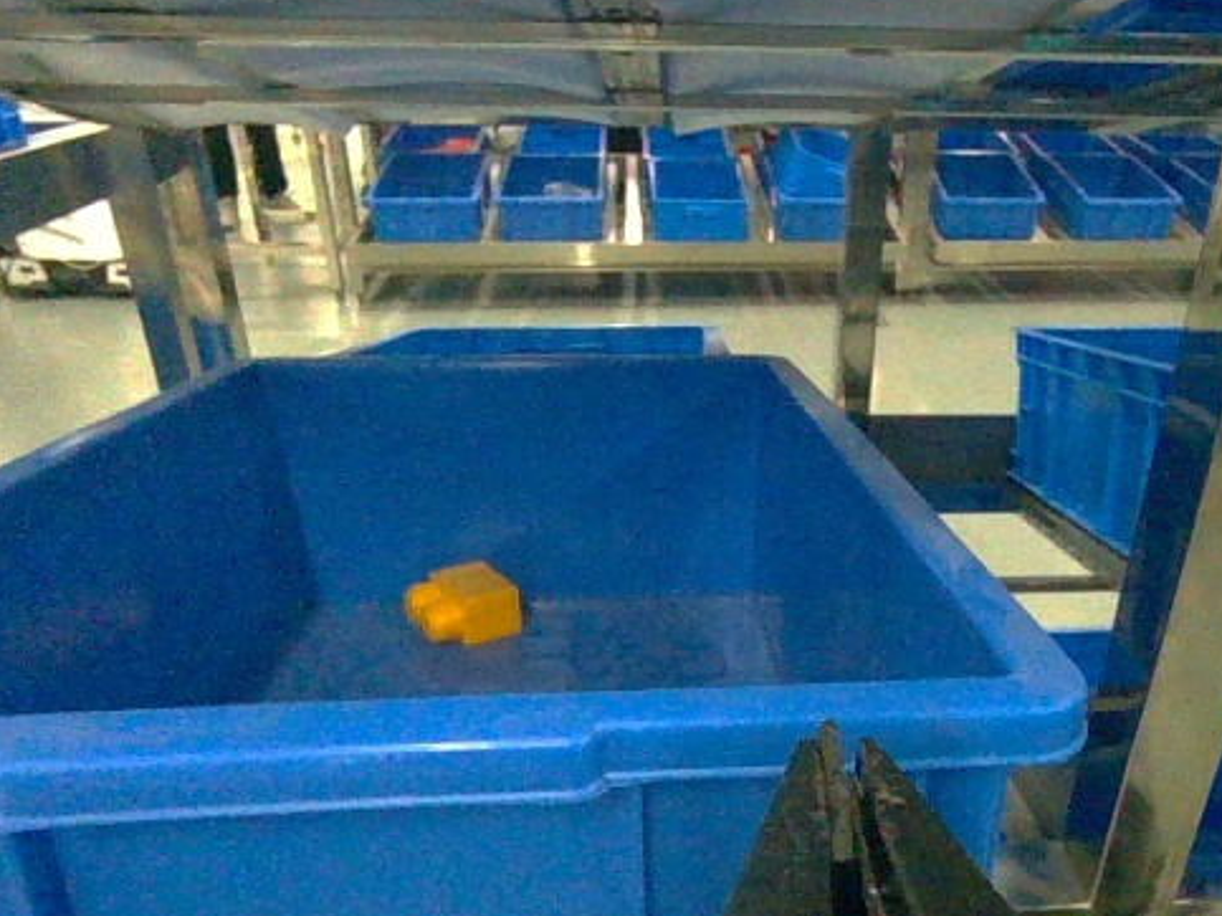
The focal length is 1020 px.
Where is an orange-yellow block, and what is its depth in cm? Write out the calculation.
Position in the image: (466, 603)
Endpoints: (409, 616), (518, 594)
Span in the image = √((518 - 409)² + (616 - 594)²) = 111 px
Real span ≈ 7.0 cm
Depth = focal length × real span / span in the image = 1020 × 7.0 / 111 = 64.3 cm
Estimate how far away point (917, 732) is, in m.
0.22
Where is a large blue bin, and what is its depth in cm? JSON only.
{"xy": [277, 864], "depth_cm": 22.0}
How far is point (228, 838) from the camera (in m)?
0.22
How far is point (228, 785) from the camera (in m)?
0.20
